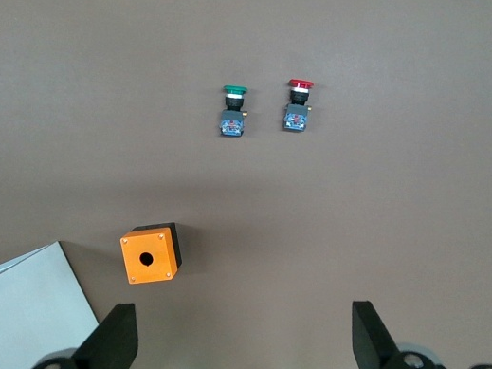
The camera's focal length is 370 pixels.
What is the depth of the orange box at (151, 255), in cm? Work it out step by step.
Real span ≈ 8.9 cm
Opposite edges: (147, 226), (155, 281)
Apparent span = √((155 - 147)² + (281 - 226)²) = 56 px
Depth = focal length · real span / apparent span = 370 · 8.9 / 56 = 58.8 cm
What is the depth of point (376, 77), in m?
0.588
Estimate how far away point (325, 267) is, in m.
0.640
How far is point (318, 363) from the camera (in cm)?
66.9
